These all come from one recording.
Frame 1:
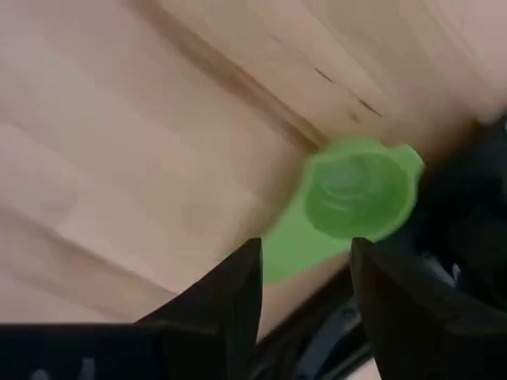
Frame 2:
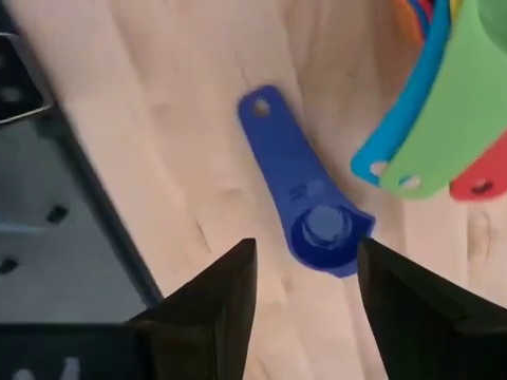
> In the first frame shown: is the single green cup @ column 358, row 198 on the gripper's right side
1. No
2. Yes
2. Yes
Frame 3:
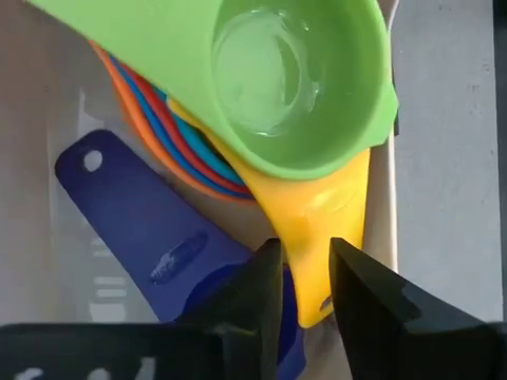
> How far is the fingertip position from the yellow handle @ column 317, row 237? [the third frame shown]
0.6 cm
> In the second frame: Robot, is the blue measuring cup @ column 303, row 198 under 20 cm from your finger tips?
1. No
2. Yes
2. Yes
